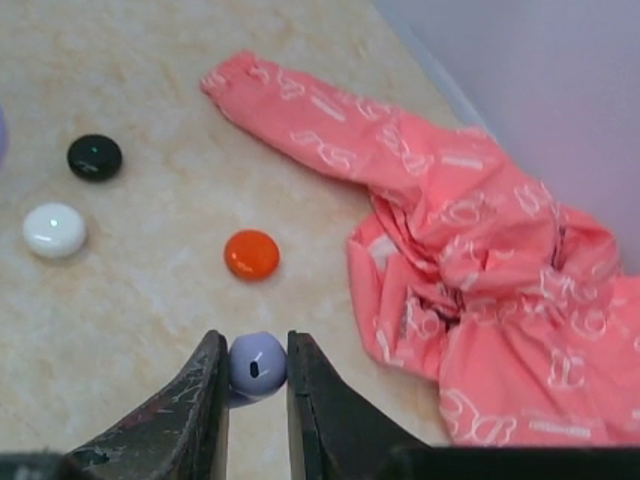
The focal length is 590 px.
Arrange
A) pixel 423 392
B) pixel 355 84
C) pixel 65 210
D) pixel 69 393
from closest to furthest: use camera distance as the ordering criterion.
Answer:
pixel 69 393 < pixel 65 210 < pixel 423 392 < pixel 355 84

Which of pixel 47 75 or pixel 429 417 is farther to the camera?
pixel 47 75

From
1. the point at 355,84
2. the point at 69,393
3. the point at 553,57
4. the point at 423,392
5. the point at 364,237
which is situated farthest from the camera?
the point at 355,84

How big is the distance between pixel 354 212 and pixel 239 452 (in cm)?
26.8

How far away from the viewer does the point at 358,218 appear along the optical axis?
595 millimetres

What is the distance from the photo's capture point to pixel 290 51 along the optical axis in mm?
714

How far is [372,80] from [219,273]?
0.348m

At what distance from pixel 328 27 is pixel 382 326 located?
0.437 metres

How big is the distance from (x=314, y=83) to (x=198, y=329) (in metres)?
0.311

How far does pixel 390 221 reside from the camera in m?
0.586

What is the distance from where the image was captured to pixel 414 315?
495 mm

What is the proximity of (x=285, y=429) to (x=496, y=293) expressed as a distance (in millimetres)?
204

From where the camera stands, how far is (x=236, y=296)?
503 mm

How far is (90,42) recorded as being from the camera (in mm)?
625

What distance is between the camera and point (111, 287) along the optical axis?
1.548ft

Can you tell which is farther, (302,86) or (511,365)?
(302,86)

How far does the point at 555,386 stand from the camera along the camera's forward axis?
0.448 m

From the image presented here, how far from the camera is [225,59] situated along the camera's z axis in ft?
2.206

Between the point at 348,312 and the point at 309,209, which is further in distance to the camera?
the point at 309,209

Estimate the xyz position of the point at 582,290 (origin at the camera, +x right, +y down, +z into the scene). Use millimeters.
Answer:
(211, 41, 485)

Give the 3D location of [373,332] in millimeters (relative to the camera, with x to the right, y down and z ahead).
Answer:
(46, 79, 505)

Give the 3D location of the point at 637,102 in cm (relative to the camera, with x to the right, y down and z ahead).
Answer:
(29.4, -12.6, 56.7)

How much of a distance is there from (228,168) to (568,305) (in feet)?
1.082
